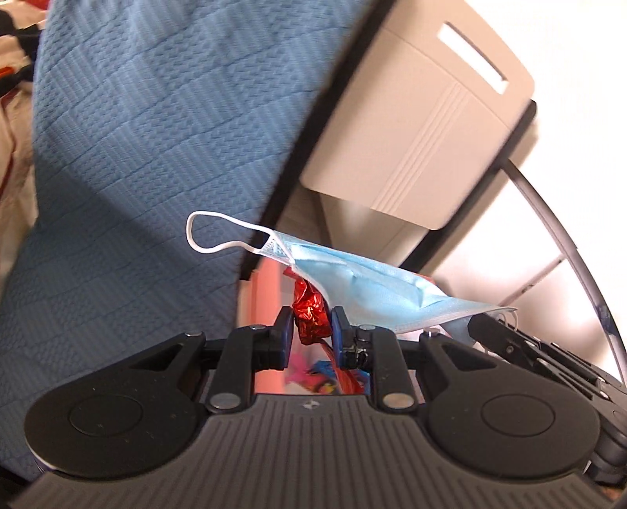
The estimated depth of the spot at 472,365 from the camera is 7.6 centimetres.
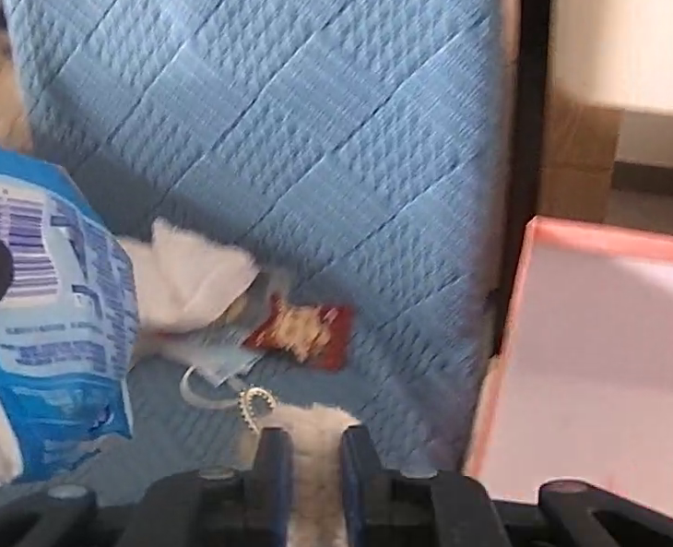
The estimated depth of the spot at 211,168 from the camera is 48.6 centimetres.
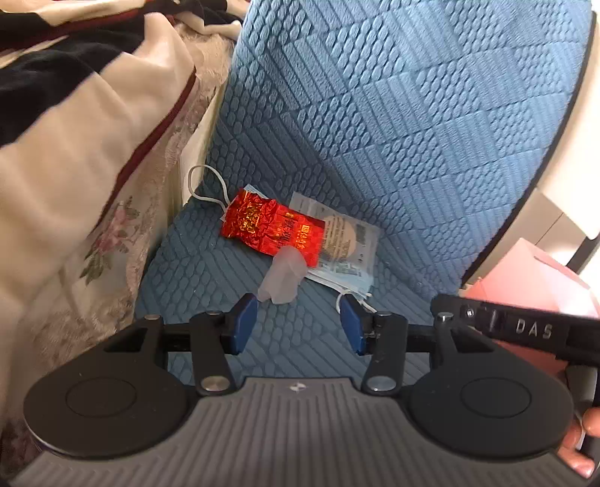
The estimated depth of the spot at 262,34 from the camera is 20.3 centimetres.
